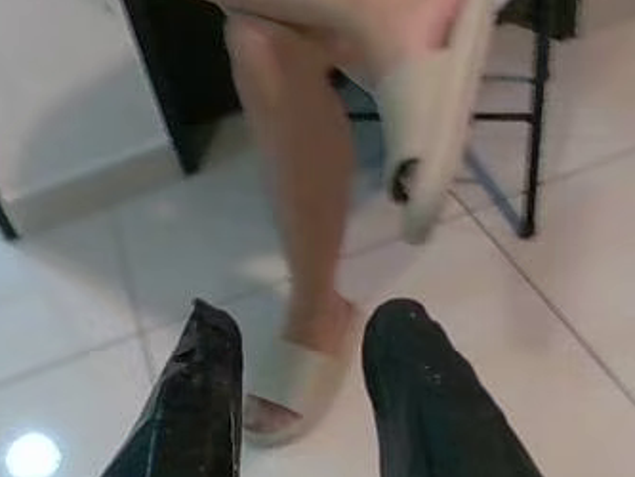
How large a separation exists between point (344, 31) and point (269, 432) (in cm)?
51.1

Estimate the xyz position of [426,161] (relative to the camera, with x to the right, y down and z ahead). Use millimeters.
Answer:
(78, -56, 586)

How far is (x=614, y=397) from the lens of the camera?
967mm

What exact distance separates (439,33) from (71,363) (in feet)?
2.539

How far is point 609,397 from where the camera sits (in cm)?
96.7

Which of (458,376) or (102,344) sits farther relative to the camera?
(102,344)

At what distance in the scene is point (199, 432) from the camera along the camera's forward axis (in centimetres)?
7.3

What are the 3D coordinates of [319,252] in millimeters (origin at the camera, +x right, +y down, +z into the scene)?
(0, 18, 924)

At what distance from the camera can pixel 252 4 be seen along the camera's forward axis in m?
0.747

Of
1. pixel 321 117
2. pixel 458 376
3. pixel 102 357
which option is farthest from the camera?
pixel 102 357

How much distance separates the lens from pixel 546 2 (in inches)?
43.54

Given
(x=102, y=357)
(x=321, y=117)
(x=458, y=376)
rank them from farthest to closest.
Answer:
(x=102, y=357) > (x=321, y=117) > (x=458, y=376)

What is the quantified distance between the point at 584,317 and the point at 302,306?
1.215ft

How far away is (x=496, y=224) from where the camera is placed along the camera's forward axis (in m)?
1.202

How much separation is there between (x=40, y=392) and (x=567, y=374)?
0.728 metres

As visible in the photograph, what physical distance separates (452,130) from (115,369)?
715 mm

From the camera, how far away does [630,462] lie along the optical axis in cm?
90.9

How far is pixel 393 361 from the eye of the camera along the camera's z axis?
0.288ft

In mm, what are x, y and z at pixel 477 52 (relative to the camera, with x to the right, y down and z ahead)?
(126, -148, 645)

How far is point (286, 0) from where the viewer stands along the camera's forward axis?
28.47 inches

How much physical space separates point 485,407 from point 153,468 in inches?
1.30
